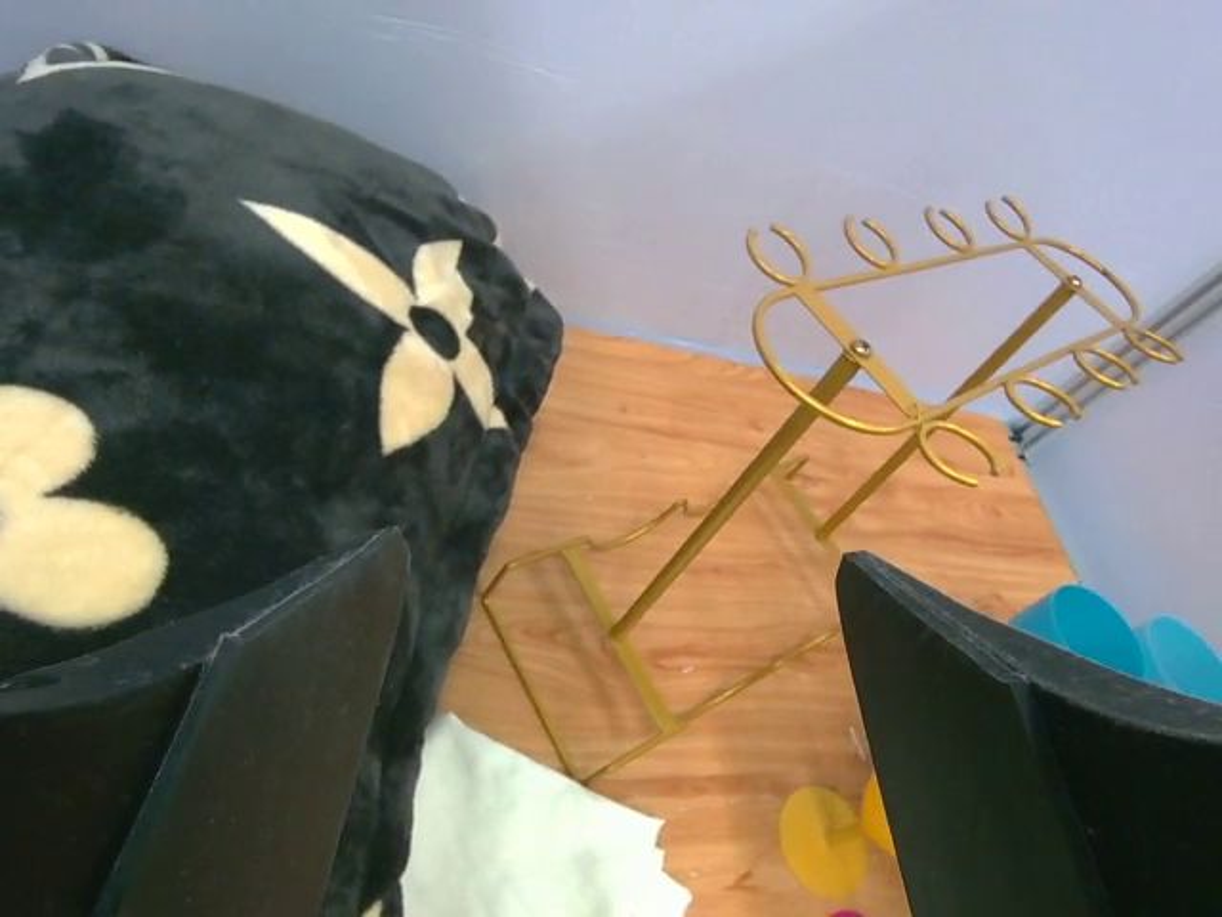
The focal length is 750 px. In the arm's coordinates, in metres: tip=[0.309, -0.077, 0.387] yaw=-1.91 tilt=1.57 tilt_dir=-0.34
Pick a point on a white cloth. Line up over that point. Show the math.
White cloth: pixel (510, 839)
Going straight down, the gripper lands at: (409, 840)
Error right in the picture ≈ 0.072 m
Error up in the picture ≈ 0.031 m
Picture right, in the arm's axes = (cos(yaw), sin(yaw)) = (cos(-1.91), sin(-1.91)) = (-0.333, -0.943)
Picture up, in the arm's axes = (-sin(yaw), cos(yaw)) = (0.943, -0.333)
Move = error right × picture right + error up × picture up = 0.072 × (-0.333, -0.943) + 0.031 × (0.943, -0.333) = (0.005, -0.078) m
Target = tip + move = (0.309, -0.077) + (0.005, -0.078) = (0.314, -0.155) m
Distance to move = √(0.005² + (-0.078)²) = 0.078 m
Lined up to begin with (within 0.02 m)? 0.078 ≥ 0.02, so no
